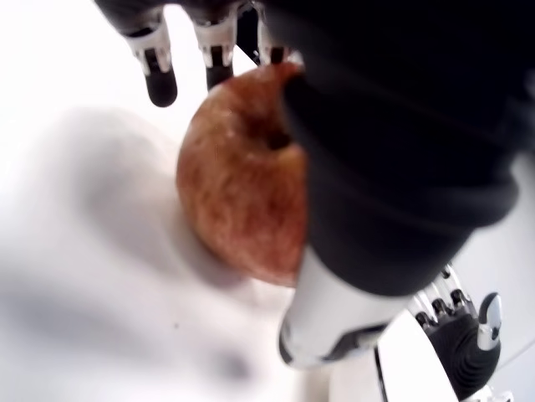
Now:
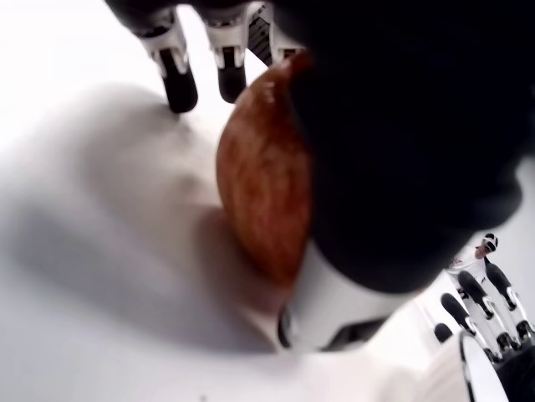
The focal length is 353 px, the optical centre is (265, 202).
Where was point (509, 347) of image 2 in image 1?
[444, 312]
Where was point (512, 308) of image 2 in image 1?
[446, 276]
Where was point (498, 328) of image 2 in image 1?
[433, 294]
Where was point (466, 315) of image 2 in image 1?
hidden
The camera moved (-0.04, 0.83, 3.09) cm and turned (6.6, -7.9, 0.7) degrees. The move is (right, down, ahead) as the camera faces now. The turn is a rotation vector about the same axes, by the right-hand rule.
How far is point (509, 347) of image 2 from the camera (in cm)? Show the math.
In image 1: (444, 312)
Lens distortion: too large to triangulate
Estimated depth ≈ 19.4 cm
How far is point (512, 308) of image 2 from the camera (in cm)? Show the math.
In image 1: (446, 276)
Lens distortion: too large to triangulate
Estimated depth ≈ 20.5 cm
